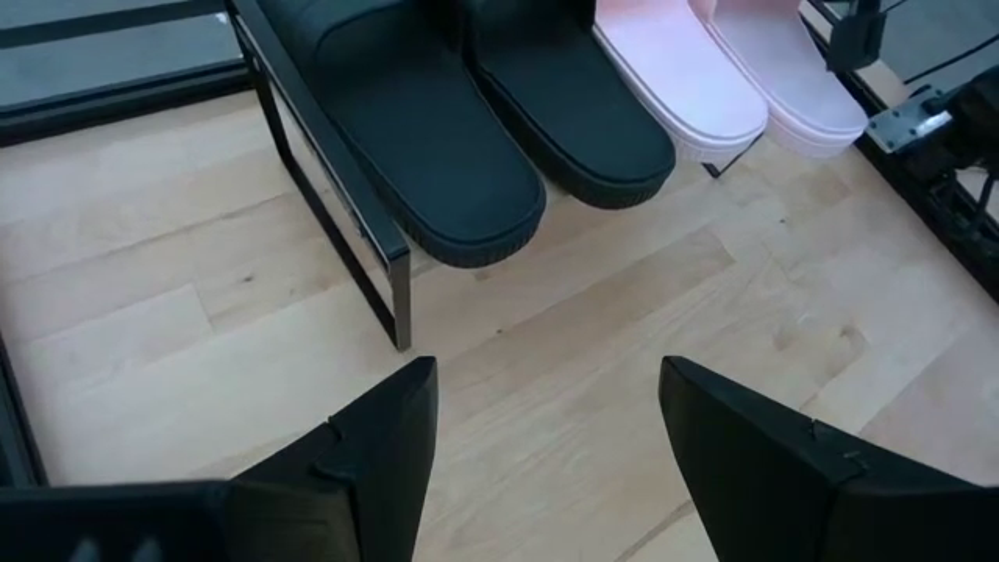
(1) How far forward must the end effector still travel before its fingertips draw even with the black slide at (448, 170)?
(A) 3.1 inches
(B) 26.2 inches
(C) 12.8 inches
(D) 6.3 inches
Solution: D
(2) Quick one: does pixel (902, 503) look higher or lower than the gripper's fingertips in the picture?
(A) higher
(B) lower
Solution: B
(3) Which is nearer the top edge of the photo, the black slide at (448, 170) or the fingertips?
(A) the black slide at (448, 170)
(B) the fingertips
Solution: A
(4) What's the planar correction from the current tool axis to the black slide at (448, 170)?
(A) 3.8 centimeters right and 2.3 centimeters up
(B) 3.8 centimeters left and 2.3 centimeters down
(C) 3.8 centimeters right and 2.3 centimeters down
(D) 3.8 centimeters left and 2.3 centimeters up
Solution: D
